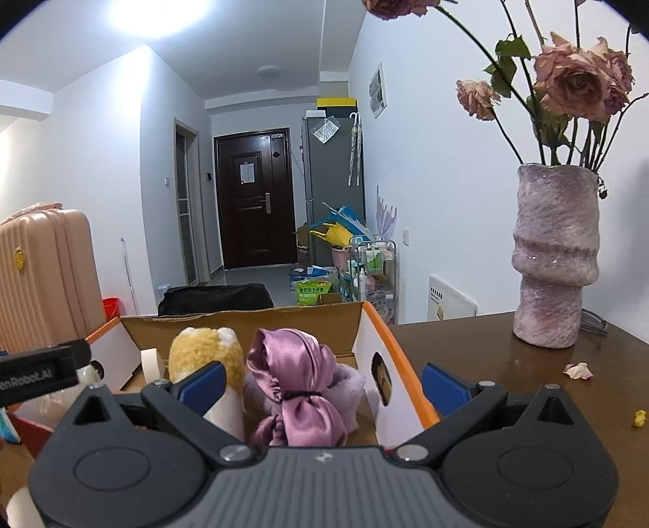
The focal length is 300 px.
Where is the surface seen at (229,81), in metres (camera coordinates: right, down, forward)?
(-1.275, -2.814, 3.152)

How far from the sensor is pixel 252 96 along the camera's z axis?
11.955 ft

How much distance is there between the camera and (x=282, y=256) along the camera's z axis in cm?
463.5

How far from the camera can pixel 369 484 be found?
47 mm

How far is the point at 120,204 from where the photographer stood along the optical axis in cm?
216.2

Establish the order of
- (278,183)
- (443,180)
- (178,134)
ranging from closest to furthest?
(443,180) → (178,134) → (278,183)

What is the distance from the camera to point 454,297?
3.600 feet

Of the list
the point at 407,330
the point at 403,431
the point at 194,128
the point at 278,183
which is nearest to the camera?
the point at 403,431

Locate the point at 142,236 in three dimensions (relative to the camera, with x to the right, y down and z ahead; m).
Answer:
(-1.608, -0.502, 2.275)

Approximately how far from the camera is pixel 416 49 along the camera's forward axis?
40.92 inches

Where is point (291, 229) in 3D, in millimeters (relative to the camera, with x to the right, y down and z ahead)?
(-519, -973, 4515)

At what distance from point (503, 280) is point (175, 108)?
3.601 m

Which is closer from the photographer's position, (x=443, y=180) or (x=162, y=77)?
(x=443, y=180)

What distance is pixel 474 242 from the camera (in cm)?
92.9

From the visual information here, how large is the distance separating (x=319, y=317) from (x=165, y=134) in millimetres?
3230

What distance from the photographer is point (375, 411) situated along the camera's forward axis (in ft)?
0.818

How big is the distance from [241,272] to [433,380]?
4552 millimetres

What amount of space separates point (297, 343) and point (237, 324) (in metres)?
0.168

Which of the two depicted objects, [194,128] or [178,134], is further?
[194,128]

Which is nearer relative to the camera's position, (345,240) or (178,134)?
(345,240)

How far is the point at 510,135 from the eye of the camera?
61.7 cm

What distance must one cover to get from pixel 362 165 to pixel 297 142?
74.76 inches

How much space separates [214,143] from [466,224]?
14.110 ft
